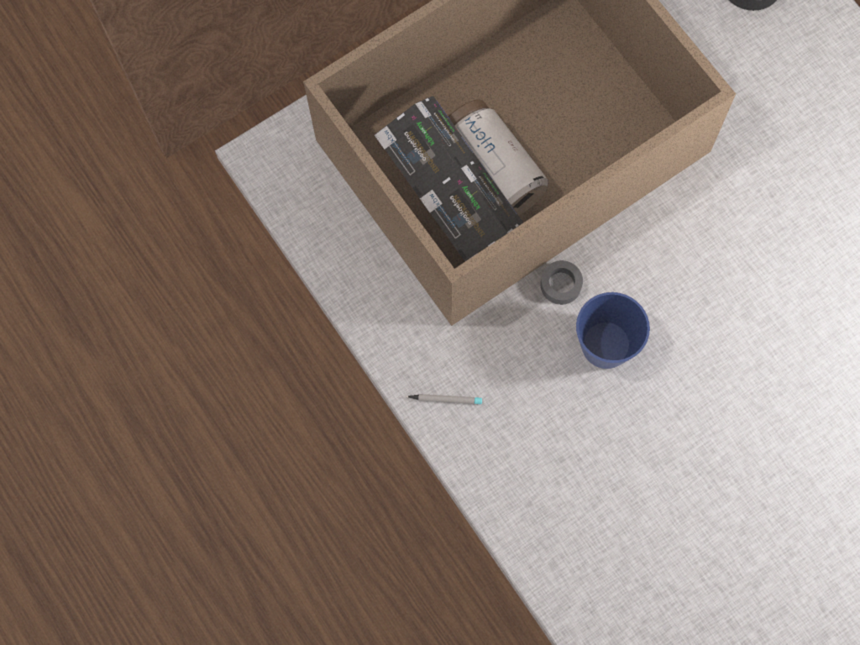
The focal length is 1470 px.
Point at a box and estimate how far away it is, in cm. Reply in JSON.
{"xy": [448, 177], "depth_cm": 170.1}
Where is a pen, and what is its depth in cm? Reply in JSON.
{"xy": [446, 398], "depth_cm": 176.1}
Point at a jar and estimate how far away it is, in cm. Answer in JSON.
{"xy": [500, 154], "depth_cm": 176.9}
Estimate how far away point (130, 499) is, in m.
2.449
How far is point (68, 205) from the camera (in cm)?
259.8
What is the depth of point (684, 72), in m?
1.752
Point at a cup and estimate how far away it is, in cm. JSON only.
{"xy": [611, 329], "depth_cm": 178.7}
